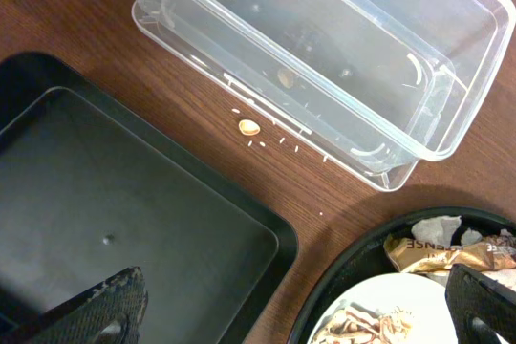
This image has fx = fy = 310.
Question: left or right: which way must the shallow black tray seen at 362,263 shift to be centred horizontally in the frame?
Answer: left

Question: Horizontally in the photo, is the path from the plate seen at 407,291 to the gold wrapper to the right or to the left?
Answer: right

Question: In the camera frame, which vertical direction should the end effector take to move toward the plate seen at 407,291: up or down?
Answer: down

